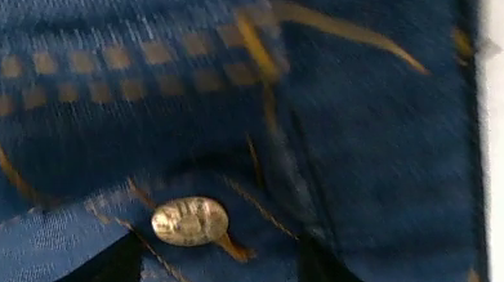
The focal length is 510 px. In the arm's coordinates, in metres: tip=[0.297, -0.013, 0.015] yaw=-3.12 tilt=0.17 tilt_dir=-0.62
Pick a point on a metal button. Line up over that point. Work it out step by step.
Metal button: pixel (190, 222)
Spot straight below the gripper: (217, 241)
Gap right in the picture ~ -0.006 m
Gap up in the picture ~ 0.019 m
Picture right, in the arm's axes = (cos(yaw), sin(yaw)) = (cos(-3.12), sin(-3.12)) = (-1.000, -0.022)
Picture up, in the arm's axes = (-sin(yaw), cos(yaw)) = (0.022, -1.000)
Move = gap right * picture right + gap up * picture up = -0.006 * (-1.000, -0.022) + 0.019 * (0.022, -1.000) = (0.006, -0.019) m
New position = tip + move = (0.297, -0.013) + (0.006, -0.019) = (0.303, -0.032) m
Length of the move = sqrt(0.006**2 + (-0.019)**2) = 0.01992 m
Lined up to begin with (within 0.02 m)? 0.01992 < 0.02, so yes
